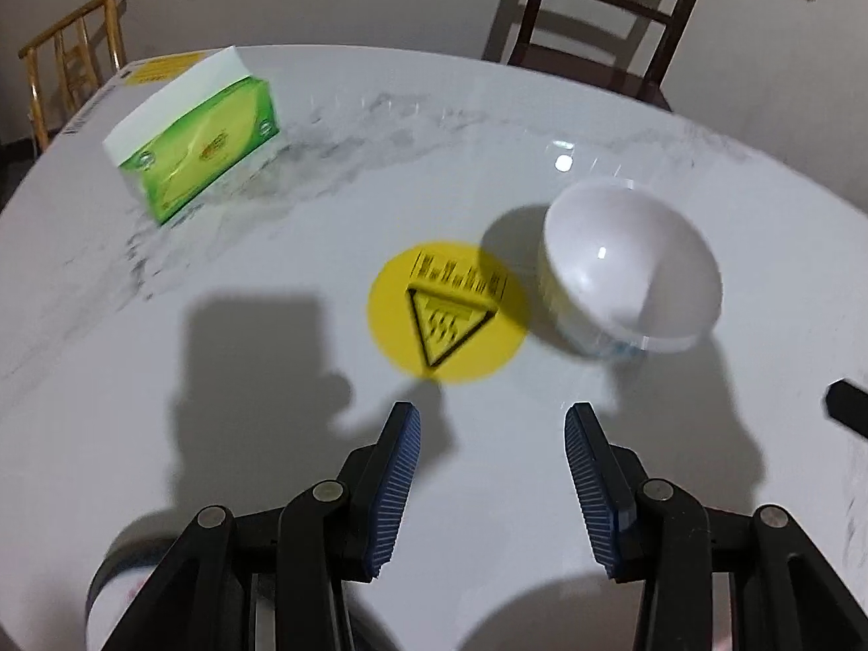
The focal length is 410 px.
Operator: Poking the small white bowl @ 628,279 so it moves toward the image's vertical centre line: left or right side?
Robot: right
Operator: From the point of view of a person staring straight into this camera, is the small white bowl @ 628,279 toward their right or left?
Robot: left
